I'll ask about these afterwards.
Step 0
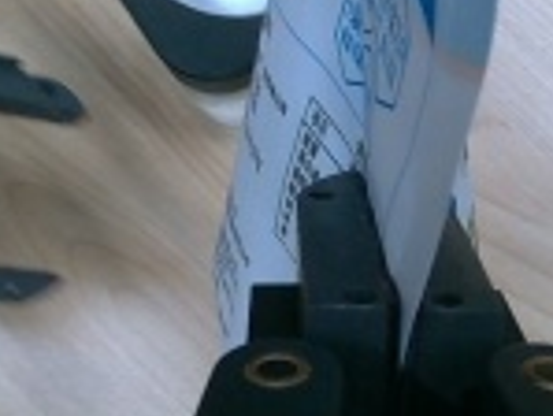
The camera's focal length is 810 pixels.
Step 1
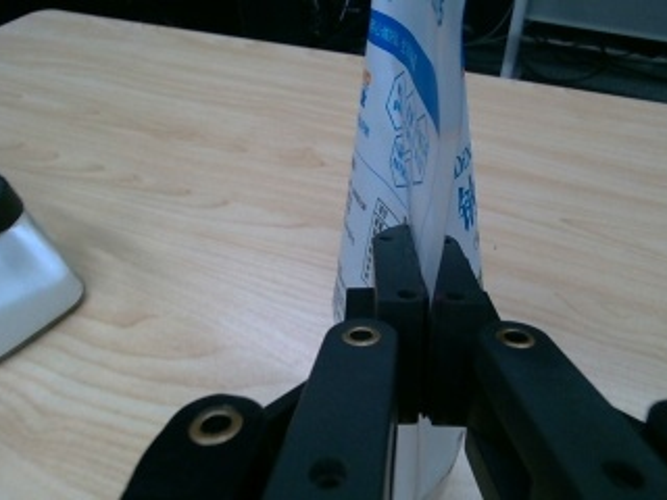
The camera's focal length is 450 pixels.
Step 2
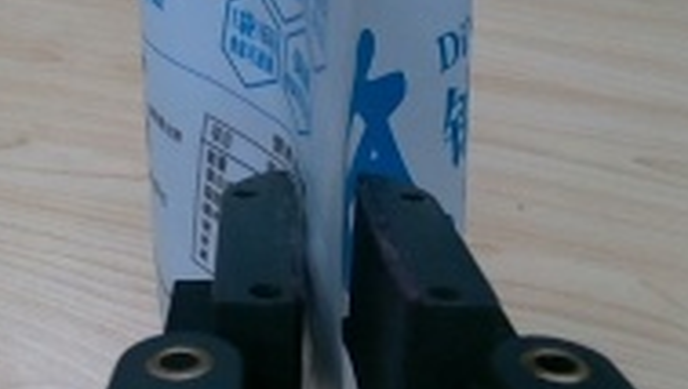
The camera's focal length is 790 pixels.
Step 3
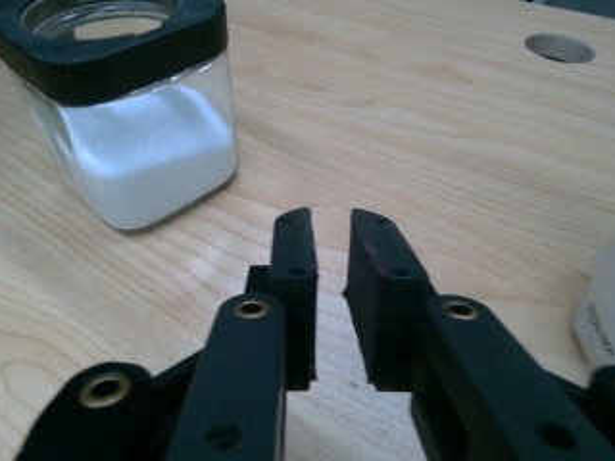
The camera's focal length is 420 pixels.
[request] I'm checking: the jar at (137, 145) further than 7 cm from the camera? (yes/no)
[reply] Yes.
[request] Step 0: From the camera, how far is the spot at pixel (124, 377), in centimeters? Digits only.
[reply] 26.9
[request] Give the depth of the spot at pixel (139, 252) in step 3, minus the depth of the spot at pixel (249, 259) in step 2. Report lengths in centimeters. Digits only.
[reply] 9.4
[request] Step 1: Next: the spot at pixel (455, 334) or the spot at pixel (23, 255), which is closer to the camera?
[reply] spot at pixel (455, 334)
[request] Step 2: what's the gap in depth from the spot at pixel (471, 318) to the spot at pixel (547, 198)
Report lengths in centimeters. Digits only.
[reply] 20.0
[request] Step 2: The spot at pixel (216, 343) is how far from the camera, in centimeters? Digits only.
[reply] 7.2
